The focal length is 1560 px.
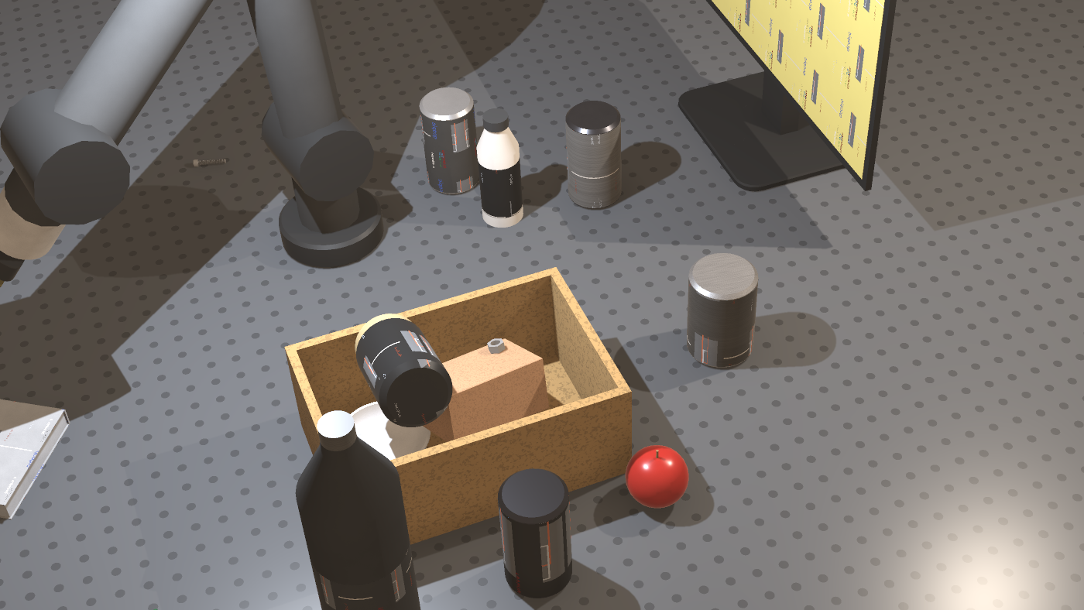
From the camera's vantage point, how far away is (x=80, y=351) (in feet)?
5.836

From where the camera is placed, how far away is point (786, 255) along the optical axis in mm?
1848

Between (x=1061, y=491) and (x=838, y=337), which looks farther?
(x=838, y=337)

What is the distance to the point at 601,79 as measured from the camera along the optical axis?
2.124 metres

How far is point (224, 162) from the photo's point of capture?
2.018 meters

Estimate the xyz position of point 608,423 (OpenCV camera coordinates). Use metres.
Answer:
(0.067, 0.117, 1.552)

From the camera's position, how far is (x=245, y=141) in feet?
6.743

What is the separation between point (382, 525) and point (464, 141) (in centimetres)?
71.8

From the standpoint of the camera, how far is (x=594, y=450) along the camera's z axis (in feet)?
5.154

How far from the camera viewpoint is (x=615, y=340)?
1.756m

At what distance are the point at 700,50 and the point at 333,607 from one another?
1.084 meters

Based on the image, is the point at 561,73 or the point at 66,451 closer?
the point at 66,451

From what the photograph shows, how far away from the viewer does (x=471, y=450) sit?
1.501 metres

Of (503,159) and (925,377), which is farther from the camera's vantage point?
(503,159)

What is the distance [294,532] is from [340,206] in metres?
0.436

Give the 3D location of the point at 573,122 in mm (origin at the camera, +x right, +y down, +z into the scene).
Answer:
(37, -216, 1852)

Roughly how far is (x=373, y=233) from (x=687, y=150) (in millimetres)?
425

